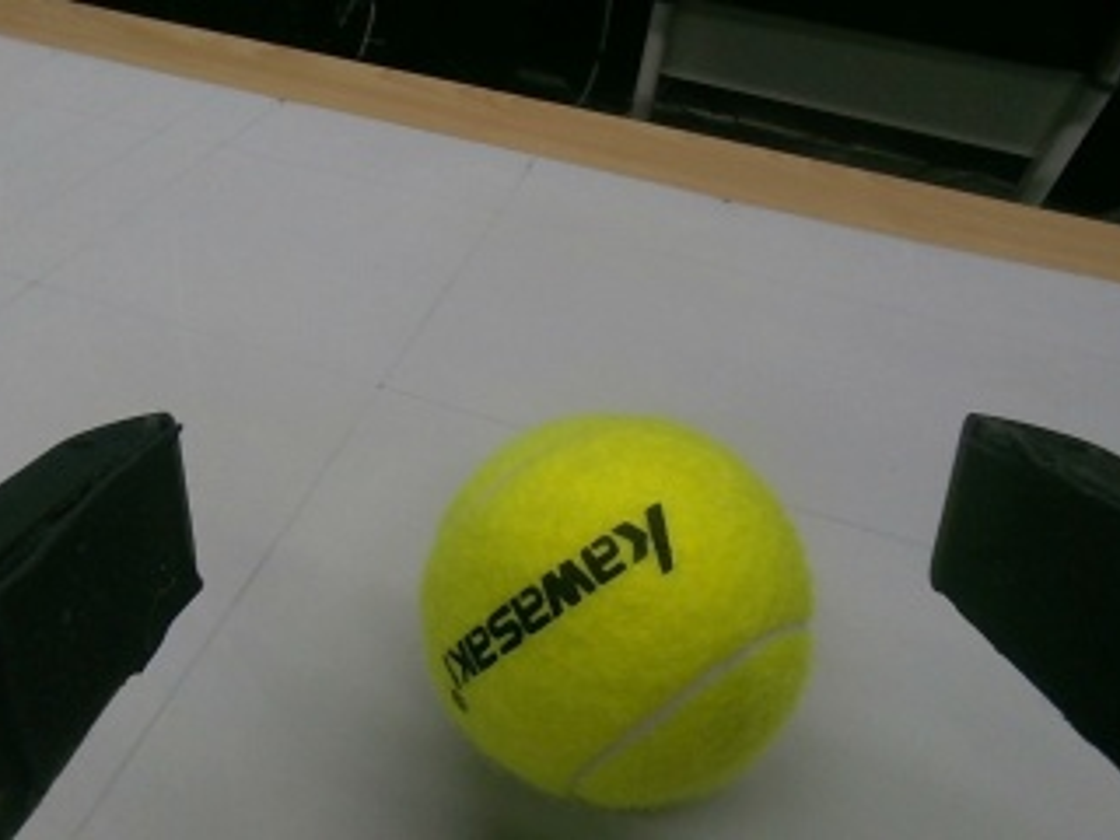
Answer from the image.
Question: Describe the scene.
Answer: A yellow-green tennis ball with black "Kawasaki" lettering rests on a pale surface marked with thin lines. Two dark gripper fingers reach in from the left and right sides. A light wood-coloured edge runs across the top, with a dark area beyond it.

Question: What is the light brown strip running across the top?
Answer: It is the wood-coloured edge of the pale surface.

Question: Confirm or deny: the ball @ (617, 607) is wider than 1 in. Answer in JSON.
Answer: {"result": true}

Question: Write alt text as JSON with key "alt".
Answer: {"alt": "A yellow-green Kawasaki tennis ball on a pale surface between two dark gripper fingers"}

Question: Camera distance of the ball @ (617, 607), in inches? Answer in JSON.
Answer: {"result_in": 4.1}

